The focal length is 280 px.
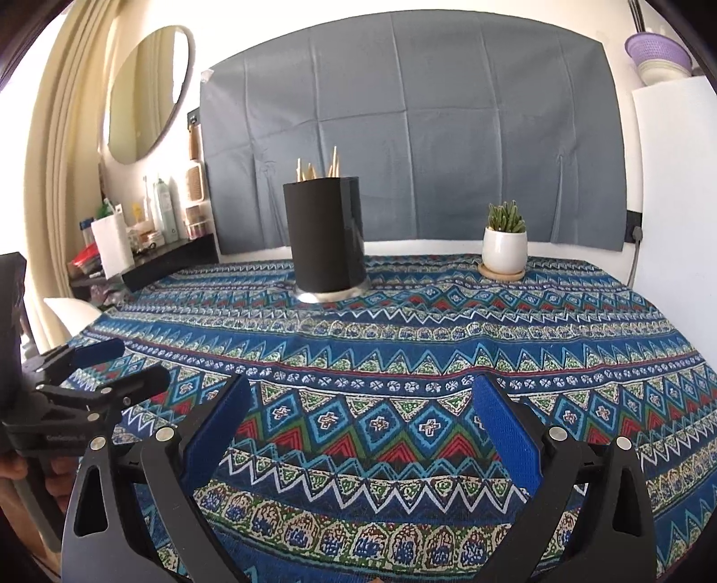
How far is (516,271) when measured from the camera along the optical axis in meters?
0.384

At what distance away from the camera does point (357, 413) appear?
0.189 meters

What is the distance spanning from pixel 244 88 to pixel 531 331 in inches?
33.14

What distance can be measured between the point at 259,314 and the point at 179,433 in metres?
0.303

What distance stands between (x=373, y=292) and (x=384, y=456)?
263 millimetres

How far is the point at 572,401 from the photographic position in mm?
157

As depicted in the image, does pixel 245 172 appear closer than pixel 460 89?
No

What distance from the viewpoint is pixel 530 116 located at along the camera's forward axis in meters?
0.434

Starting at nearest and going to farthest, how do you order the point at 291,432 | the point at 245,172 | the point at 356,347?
1. the point at 291,432
2. the point at 356,347
3. the point at 245,172

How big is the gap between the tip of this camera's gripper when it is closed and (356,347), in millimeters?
140

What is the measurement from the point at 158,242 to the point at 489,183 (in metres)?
0.958

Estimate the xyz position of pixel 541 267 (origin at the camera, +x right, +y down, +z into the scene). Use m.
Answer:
(0.341, -0.058, 0.430)

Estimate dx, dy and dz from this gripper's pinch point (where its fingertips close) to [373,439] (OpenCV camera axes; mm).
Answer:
(9, 56, 35)

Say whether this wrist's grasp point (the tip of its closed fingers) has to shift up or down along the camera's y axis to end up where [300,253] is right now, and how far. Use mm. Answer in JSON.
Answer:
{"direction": "up", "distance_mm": 98}

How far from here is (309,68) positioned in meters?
0.500

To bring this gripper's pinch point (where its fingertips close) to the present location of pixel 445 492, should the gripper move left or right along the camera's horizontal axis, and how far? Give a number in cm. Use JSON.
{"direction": "right", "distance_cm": 4.7}

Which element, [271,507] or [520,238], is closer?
[271,507]

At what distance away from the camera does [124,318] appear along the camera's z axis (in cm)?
38.3

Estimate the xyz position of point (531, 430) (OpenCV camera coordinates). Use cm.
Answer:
(5.3, 4.1, 6.5)

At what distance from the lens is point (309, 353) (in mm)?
265

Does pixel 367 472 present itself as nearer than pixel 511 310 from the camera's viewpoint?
Yes

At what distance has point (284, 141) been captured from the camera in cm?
59.5

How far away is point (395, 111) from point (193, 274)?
2.020ft

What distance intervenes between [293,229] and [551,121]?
627mm

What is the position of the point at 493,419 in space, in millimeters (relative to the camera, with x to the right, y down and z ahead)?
(50, 45, 86)

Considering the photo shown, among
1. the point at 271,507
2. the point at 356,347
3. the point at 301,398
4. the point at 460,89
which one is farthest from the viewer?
the point at 460,89

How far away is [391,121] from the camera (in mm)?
524
